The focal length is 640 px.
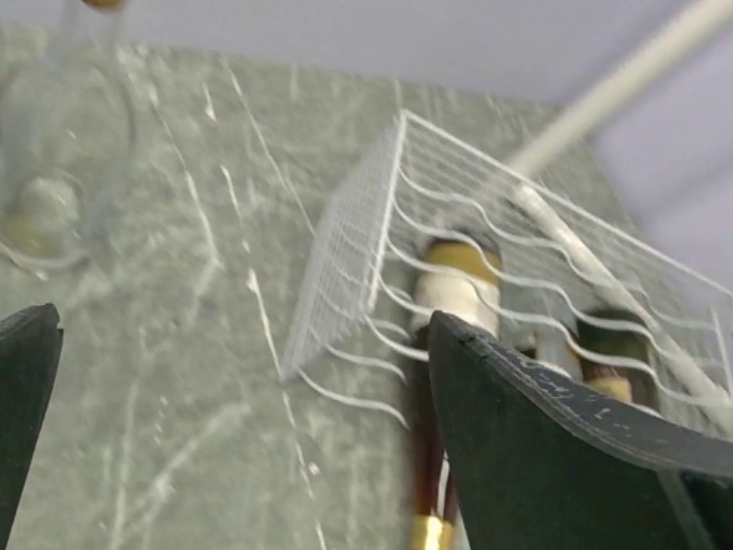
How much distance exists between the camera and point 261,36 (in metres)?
0.683

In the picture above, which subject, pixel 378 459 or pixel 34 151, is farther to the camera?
pixel 378 459

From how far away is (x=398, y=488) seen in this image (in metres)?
0.531

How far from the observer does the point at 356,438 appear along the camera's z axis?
53.3 cm

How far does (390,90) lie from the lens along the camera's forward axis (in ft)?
2.628

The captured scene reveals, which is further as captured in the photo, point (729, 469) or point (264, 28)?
point (264, 28)

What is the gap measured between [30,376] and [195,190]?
464mm

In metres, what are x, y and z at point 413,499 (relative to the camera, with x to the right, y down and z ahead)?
(0.036, 0.181, 0.533)

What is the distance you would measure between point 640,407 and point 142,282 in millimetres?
453

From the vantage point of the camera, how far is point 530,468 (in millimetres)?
96

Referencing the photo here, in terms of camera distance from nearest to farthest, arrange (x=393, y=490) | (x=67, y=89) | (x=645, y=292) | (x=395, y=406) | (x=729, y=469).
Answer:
1. (x=729, y=469)
2. (x=67, y=89)
3. (x=393, y=490)
4. (x=395, y=406)
5. (x=645, y=292)

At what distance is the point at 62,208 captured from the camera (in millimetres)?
418

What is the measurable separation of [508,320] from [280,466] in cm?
31.3

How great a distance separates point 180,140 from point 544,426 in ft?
1.823

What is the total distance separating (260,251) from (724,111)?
0.669 m

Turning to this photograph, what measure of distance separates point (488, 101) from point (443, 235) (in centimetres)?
37.0

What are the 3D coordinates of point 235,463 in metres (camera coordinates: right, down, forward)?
(-0.098, 0.139, 0.466)

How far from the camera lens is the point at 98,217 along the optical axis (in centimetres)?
44.9

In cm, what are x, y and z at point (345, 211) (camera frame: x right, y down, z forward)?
(-1.9, -5.5, 55.1)

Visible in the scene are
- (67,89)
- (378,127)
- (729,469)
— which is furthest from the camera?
(378,127)

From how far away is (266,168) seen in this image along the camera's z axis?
629 millimetres

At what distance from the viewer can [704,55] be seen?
910mm
